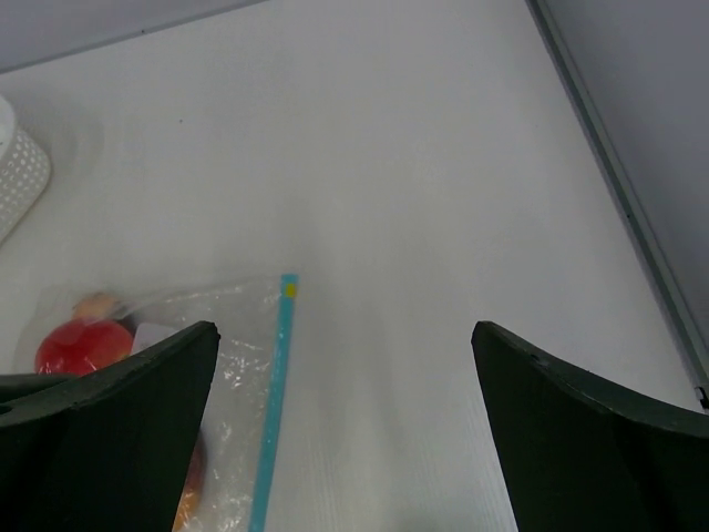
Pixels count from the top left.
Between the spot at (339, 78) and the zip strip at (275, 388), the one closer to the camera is the zip strip at (275, 388).
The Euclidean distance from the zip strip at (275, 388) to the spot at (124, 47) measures 55.5 cm.
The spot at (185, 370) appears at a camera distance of 12.0 cm.
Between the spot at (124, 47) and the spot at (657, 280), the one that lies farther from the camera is the spot at (124, 47).
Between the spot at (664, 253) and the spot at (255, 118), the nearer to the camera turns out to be the spot at (664, 253).
